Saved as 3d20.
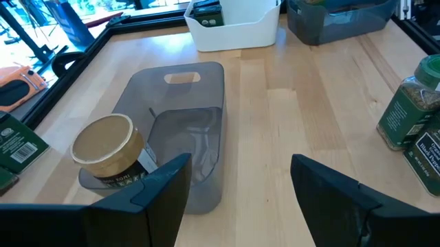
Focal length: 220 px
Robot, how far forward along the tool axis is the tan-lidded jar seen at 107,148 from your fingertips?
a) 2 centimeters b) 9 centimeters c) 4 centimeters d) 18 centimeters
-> b
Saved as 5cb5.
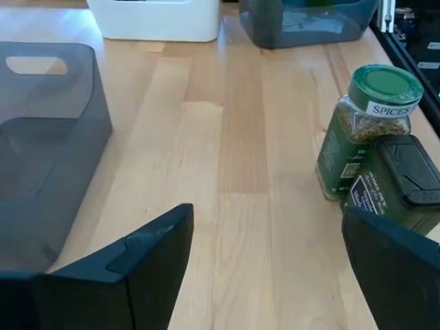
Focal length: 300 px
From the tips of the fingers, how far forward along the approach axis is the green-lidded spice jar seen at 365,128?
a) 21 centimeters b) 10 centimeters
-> b
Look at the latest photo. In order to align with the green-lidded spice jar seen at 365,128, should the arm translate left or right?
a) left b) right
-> b
